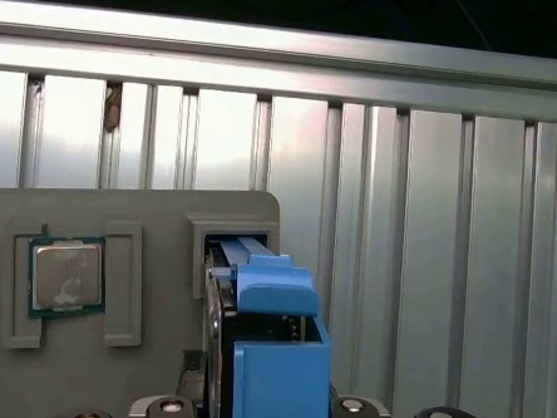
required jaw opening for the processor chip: 32 millimetres
